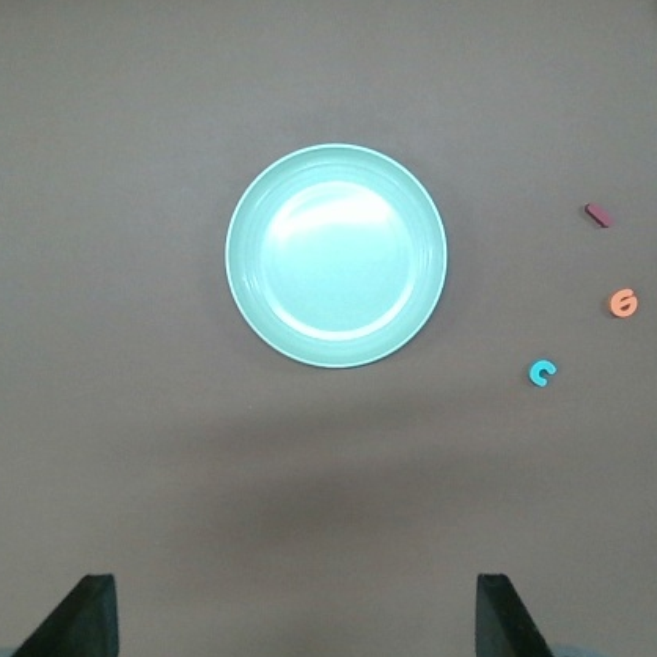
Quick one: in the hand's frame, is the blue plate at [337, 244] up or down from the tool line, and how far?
13.1 centimetres up
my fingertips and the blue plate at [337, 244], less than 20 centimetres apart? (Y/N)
N
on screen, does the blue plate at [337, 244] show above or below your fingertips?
above
